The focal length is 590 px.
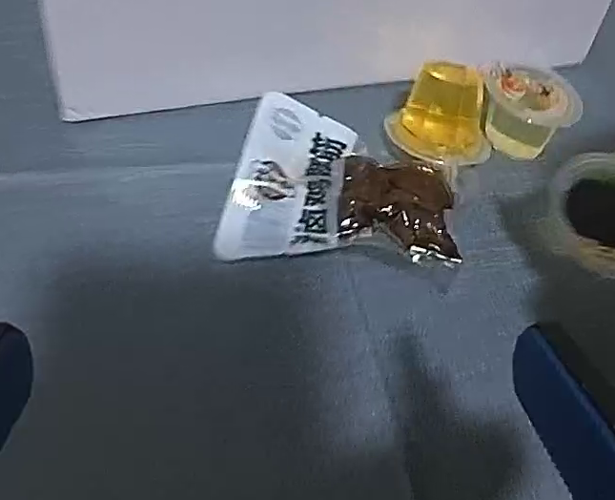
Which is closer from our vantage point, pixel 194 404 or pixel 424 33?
pixel 194 404

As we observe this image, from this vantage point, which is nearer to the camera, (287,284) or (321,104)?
(287,284)

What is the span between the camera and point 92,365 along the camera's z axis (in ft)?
0.555

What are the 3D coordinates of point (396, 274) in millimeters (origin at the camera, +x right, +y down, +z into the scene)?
(31, 9, 206)

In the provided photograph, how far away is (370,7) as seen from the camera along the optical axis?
0.226 metres

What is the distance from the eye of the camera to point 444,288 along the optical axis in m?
0.205

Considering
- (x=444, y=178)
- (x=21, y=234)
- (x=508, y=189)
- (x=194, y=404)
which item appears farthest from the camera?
(x=508, y=189)

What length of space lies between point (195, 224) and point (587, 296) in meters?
0.152

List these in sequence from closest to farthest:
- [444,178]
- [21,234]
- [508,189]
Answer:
[21,234] → [444,178] → [508,189]

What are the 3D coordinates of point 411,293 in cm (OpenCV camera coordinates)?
(3.6, 1.6, 20.2)

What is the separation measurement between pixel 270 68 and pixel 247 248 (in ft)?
0.275

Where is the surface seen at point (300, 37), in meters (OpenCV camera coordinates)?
(-0.002, -0.086, 0.228)

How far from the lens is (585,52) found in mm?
300

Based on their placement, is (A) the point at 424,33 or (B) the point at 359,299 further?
(A) the point at 424,33

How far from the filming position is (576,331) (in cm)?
20.2

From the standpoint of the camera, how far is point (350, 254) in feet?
0.683

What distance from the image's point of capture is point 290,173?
0.213 m

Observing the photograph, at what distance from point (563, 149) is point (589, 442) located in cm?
20.8

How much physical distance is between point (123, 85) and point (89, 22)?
1.32 inches

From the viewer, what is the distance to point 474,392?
183 millimetres

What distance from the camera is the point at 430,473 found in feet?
0.543

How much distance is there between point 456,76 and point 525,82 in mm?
37

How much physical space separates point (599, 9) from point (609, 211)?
0.559ft
